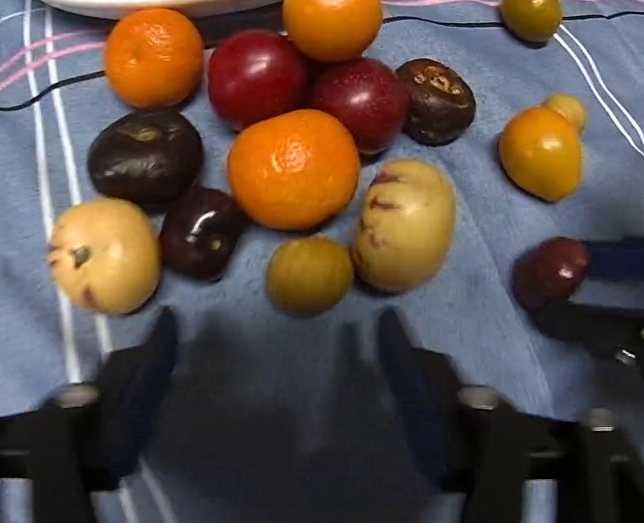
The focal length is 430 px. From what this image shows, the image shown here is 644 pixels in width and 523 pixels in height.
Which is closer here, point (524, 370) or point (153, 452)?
point (153, 452)

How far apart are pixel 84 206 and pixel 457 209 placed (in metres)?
0.144

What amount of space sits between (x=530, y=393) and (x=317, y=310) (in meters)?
0.093

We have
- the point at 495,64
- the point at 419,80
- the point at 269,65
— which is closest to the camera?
the point at 269,65

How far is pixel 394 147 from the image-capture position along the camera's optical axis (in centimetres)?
18.0

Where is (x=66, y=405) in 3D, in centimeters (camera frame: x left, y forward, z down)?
(4.9, 7.2, 3.1)

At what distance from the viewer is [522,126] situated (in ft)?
0.539

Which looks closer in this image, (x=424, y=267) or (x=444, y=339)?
(x=424, y=267)

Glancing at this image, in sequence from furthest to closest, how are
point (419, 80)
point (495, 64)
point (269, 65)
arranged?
1. point (495, 64)
2. point (419, 80)
3. point (269, 65)

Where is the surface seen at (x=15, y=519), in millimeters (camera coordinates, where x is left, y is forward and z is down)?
(107, 107, 102)

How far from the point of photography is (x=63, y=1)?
14.2 centimetres

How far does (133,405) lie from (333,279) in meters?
0.077

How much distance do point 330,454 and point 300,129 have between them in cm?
10.9

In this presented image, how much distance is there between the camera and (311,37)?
13.6 cm

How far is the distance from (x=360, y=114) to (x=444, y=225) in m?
0.053

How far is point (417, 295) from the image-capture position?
0.160 meters

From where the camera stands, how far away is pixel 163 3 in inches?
5.82

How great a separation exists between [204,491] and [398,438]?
0.068m

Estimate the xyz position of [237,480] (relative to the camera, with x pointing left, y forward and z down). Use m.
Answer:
(0.026, 0.129, 0.075)

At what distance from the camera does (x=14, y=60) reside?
163 millimetres

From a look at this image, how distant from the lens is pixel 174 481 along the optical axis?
0.411 ft

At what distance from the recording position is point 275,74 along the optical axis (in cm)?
14.7

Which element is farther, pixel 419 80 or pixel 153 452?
pixel 419 80
